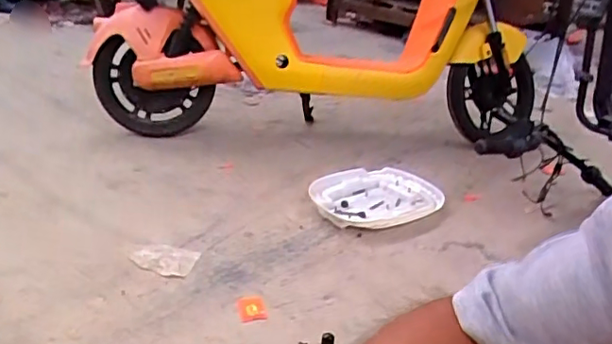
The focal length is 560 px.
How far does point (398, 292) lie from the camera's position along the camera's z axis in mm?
1191

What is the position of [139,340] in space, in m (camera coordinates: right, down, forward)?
(-0.287, 0.290, 0.972)

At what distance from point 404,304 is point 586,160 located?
2.558ft

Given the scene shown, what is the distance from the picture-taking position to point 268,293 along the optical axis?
3.758ft

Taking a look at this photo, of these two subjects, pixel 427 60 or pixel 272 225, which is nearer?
pixel 272 225

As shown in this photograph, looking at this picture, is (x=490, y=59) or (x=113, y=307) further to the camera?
(x=490, y=59)

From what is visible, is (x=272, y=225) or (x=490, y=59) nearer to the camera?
(x=272, y=225)

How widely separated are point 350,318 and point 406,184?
1.985 ft

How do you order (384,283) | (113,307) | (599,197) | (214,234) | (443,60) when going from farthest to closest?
(443,60), (599,197), (214,234), (384,283), (113,307)

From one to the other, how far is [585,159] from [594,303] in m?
1.451

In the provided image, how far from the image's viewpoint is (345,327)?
43.07 inches

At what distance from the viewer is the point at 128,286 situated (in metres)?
1.114

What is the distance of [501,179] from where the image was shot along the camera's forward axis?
1.727m

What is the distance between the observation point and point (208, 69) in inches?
69.87

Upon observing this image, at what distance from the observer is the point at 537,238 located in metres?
1.513

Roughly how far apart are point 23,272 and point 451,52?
55.32 inches

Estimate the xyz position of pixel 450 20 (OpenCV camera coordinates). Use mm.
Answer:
(449, -473, 1760)

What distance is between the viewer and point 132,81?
1.788 m

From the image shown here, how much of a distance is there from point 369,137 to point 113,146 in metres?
0.854

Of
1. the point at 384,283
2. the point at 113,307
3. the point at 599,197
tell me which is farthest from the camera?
the point at 599,197

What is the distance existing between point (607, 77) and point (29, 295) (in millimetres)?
1376

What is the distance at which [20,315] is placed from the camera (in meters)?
1.016

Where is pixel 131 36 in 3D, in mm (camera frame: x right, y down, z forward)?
(-565, -440, 1830)
